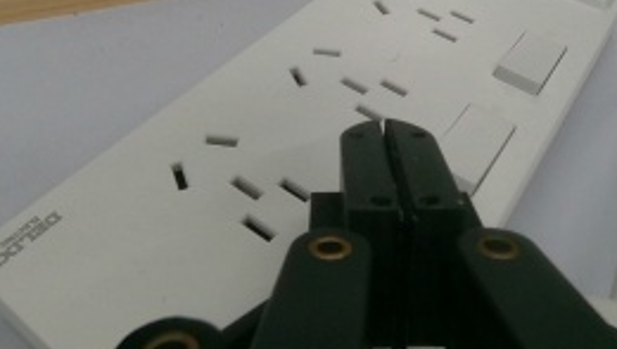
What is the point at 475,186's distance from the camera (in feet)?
0.395

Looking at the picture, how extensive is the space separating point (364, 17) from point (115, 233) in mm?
99

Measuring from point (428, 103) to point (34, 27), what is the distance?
149 mm

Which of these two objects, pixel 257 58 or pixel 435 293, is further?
pixel 257 58

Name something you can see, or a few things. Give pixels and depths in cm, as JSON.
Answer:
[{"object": "white power strip", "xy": [326, 103], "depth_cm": 13.7}]

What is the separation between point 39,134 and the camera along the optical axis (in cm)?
16.0

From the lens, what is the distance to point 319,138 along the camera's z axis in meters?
0.129

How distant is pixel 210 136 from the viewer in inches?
5.07

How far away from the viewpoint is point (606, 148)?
0.163 metres

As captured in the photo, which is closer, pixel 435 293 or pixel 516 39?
pixel 435 293

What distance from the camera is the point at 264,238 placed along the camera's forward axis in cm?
11.4

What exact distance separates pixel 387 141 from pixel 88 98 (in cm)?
11.4

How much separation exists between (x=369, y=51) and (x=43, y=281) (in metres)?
0.102

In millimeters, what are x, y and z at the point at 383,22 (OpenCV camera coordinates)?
(24, -48, 159)

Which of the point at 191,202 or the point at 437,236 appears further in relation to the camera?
the point at 191,202

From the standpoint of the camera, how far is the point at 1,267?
0.105 m

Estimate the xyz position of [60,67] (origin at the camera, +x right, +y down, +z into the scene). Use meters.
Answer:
(-0.085, -0.037, 0.179)

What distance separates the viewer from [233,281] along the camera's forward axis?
10.5 centimetres
